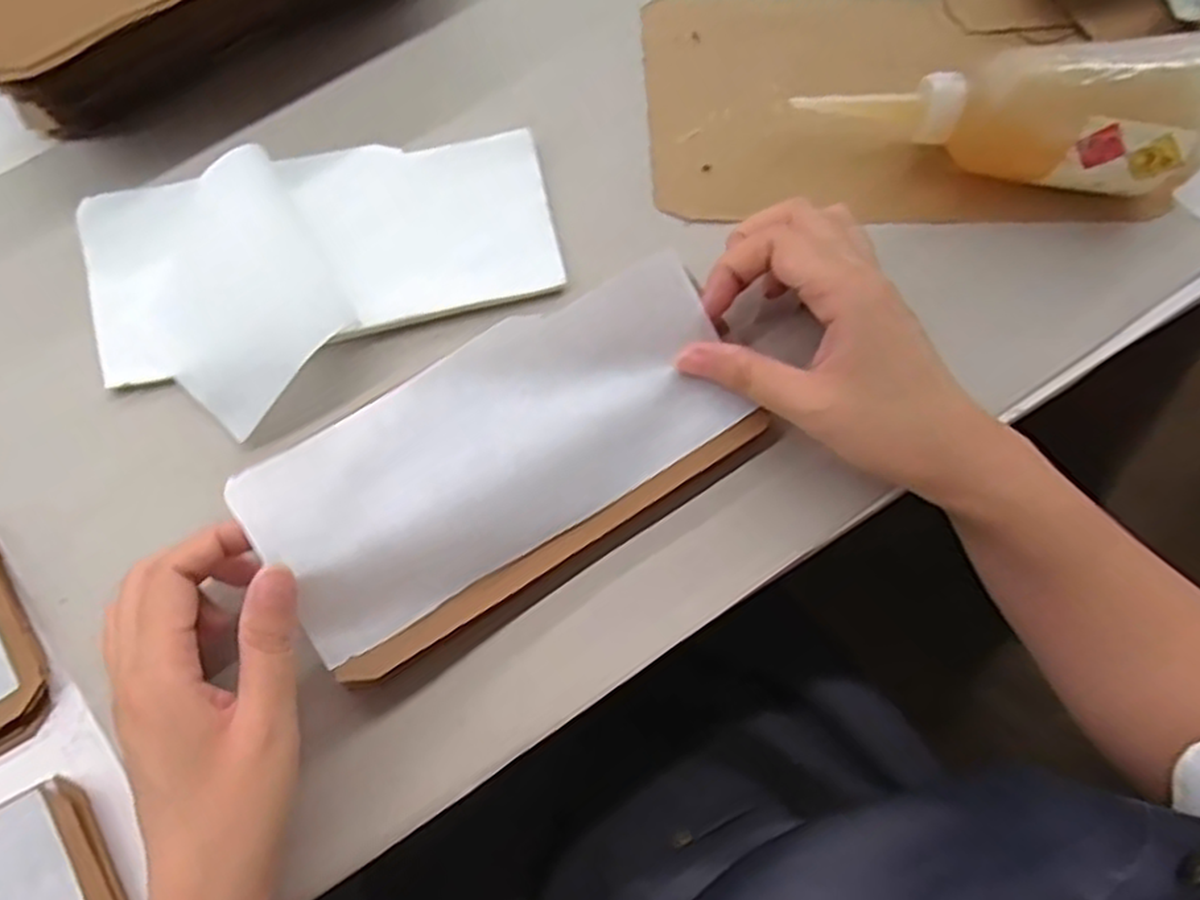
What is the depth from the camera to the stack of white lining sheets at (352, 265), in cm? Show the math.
Edge pixels: (96, 342), (546, 191)
Real size parallel to the image plane ~ 21.8 cm
Size in the image = sqrt((546 - 96)**2 + (342 - 191)**2) = 475 px
Focal length ~ 800 px
Depth = focal length * real size / size in the image = 800 * 21.8 / 475 = 36.7 cm
